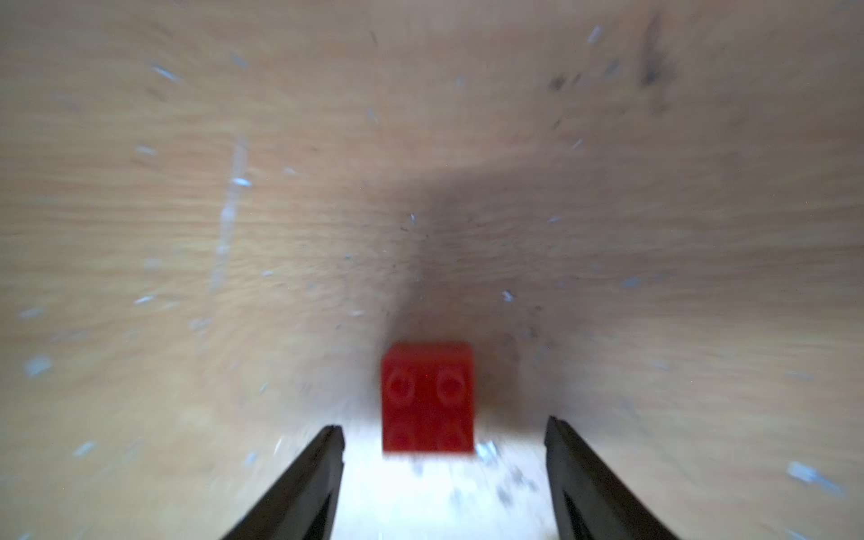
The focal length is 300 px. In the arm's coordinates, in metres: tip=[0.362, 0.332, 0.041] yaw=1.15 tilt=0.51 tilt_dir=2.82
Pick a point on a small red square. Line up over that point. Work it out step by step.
Small red square: at (428, 397)
Where the gripper would land: (439, 434)
Gap right in the image ≈ -0.004 m
Gap up in the image ≈ 0.011 m
Image right, in the arm's axes = (cos(yaw), sin(yaw)) = (cos(1.15), sin(1.15)) = (0.408, 0.913)
Image up, in the arm's axes = (-sin(yaw), cos(yaw)) = (-0.913, 0.408)
Move = gap right · image right + gap up · image up = -0.004 · (0.408, 0.913) + 0.011 · (-0.913, 0.408) = (-0.012, 0.001) m
Target = tip + move = (0.362, 0.332) + (-0.012, 0.001) = (0.350, 0.333) m
Length of the move = √((-0.012)² + 0.001²) = 0.012 m
Lined up already (within 0.02 m)? 0.012 < 0.02, so yes
